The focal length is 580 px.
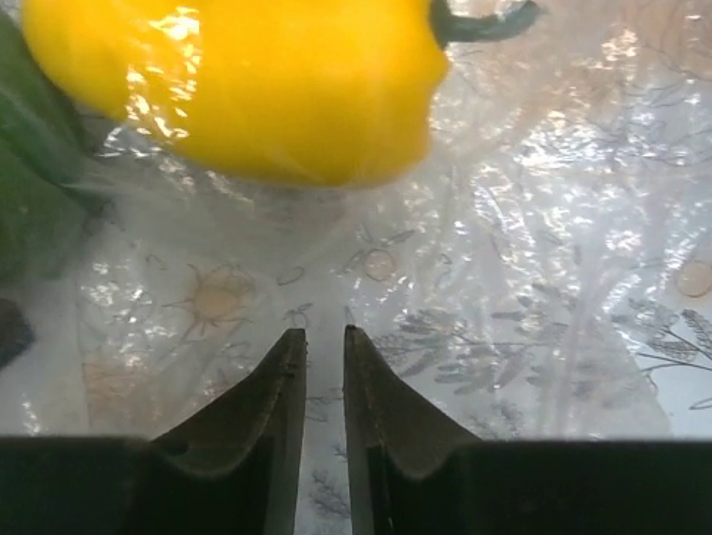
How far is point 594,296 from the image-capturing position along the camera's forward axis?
0.168 metres

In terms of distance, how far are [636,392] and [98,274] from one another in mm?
162

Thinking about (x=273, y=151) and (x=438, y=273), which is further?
(x=438, y=273)

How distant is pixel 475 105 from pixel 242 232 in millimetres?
73

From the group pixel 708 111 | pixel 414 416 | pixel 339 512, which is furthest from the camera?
pixel 339 512

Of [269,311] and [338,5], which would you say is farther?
[269,311]

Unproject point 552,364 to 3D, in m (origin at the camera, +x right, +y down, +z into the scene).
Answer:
(0.057, 0.028, 0.172)

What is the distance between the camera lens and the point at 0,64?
0.363 ft

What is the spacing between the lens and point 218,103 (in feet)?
0.335

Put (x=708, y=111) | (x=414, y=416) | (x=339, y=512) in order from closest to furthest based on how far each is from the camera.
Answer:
(x=414, y=416) < (x=708, y=111) < (x=339, y=512)

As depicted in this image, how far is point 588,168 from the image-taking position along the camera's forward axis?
161 millimetres

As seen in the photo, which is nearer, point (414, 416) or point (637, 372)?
point (414, 416)

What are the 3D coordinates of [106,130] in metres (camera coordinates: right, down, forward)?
(-0.069, -0.038, 0.157)

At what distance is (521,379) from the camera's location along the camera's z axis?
0.173 metres

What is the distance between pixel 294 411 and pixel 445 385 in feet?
0.250

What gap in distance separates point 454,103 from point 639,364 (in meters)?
0.093

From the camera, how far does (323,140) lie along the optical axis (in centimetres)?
10.5

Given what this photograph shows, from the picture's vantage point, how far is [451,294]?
168 mm

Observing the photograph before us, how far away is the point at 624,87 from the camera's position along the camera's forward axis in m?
0.157

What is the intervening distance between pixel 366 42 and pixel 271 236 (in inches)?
3.03

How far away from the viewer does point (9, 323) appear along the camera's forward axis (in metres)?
0.131

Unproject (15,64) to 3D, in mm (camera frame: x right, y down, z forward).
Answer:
(-69, -41, 114)

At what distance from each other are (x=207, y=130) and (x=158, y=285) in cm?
7.6
